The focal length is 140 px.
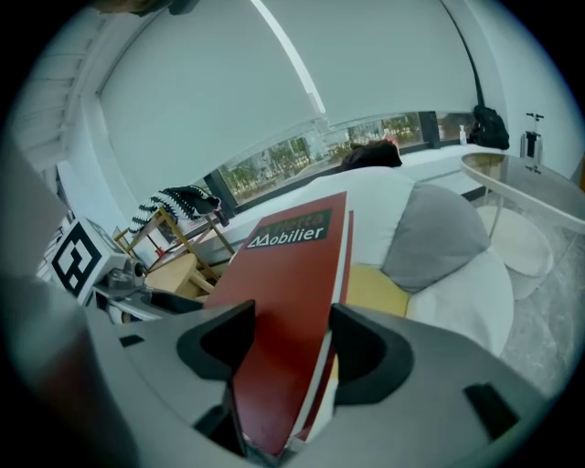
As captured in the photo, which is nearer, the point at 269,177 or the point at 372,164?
the point at 372,164

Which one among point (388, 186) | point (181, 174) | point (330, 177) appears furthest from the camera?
point (181, 174)

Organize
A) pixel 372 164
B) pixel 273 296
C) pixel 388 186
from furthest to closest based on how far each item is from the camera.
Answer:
1. pixel 372 164
2. pixel 388 186
3. pixel 273 296

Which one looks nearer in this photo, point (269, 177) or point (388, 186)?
point (388, 186)

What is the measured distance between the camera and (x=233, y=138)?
697 mm

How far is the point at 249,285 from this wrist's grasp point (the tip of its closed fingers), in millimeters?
38

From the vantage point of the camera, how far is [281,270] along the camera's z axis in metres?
0.115

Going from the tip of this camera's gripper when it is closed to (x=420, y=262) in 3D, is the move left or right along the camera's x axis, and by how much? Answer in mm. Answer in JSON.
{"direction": "right", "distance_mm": 329}

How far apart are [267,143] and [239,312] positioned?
0.986m

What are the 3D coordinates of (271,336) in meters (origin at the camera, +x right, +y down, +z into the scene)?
(-0.017, 0.072, 0.084)

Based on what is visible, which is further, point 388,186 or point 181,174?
point 181,174

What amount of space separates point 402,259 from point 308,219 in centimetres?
36.0

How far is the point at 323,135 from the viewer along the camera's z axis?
82.7cm

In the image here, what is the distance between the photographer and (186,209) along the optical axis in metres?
0.557

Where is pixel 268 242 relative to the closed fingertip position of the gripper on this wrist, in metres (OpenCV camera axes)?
(-0.022, -0.044, 0.037)

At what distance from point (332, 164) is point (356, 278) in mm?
811

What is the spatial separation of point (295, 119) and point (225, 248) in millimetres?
923

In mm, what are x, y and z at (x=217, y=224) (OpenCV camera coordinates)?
(-653, -81, 1056)

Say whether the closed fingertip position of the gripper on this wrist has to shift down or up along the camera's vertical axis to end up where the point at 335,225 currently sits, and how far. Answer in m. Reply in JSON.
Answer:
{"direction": "up", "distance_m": 0.061}

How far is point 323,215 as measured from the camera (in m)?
0.133

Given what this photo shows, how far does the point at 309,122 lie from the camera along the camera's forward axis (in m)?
0.657

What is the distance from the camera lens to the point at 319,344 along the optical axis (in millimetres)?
69

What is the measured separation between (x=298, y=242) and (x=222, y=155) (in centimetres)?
93.2

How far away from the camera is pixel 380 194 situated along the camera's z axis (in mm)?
403

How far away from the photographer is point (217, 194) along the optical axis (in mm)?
925

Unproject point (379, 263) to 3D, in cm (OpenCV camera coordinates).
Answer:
(28.2, 10.0, 42.0)

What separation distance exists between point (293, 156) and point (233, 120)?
0.465 metres
